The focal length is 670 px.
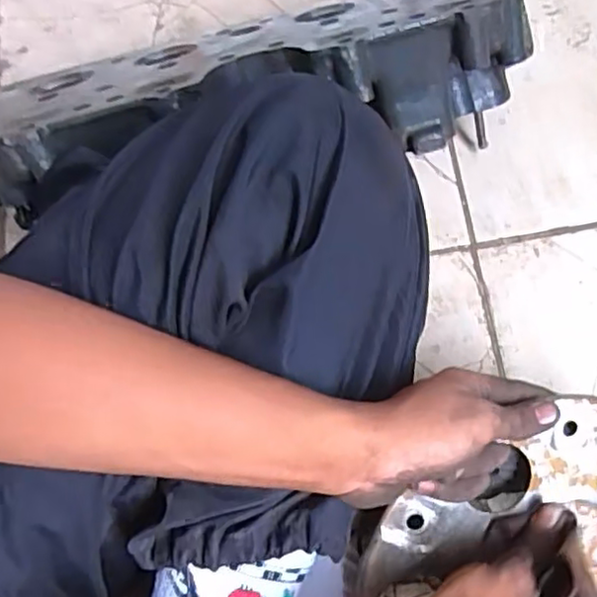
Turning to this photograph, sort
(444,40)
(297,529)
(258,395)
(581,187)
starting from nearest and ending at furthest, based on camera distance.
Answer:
(258,395)
(297,529)
(444,40)
(581,187)

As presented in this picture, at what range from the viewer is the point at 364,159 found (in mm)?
371

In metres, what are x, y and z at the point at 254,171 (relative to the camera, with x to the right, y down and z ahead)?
(-0.020, -0.065, 0.359)

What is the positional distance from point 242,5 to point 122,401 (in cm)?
49.3

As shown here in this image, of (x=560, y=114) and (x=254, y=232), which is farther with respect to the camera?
(x=560, y=114)

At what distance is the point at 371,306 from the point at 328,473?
9.8 cm

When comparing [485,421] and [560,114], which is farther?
[560,114]

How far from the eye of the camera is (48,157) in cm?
47.1

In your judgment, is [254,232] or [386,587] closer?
[254,232]

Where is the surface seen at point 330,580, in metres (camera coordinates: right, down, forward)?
(0.023, 0.184, 0.429)

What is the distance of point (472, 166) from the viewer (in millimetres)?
585

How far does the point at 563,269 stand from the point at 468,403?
0.253m

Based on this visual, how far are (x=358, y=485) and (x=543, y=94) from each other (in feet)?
1.414

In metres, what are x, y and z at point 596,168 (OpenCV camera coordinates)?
(0.273, -0.119, 0.575)

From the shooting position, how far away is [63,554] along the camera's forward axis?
0.424 metres

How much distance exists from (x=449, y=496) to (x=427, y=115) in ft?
0.920

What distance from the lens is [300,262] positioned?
355 mm

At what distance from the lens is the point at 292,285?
1.171ft

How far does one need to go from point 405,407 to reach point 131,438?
13.9 cm

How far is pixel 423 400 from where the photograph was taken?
0.364 metres

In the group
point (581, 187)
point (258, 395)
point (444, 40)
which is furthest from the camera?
point (581, 187)

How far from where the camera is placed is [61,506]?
0.415m

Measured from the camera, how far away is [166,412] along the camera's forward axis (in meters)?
0.339
